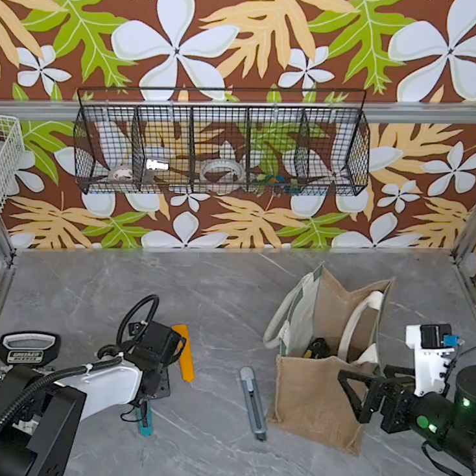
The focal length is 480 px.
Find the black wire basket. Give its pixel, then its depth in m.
(257, 142), 0.982 m
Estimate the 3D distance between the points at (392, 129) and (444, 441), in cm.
68.9
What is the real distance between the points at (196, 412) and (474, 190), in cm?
83.5
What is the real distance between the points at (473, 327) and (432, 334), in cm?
60.3
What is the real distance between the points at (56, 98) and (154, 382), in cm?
60.3
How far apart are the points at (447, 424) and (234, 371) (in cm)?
49.5
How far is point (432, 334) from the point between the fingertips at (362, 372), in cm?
13.8
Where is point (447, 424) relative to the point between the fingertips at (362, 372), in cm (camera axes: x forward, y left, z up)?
-12.7, -6.2, -4.3
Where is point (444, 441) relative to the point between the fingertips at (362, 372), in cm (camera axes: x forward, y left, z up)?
-13.7, -5.4, -6.1
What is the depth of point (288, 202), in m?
1.151
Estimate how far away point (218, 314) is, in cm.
110.7
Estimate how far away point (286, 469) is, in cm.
88.2
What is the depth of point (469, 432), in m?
0.518
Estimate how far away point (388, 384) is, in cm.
59.9
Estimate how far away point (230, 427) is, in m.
0.935
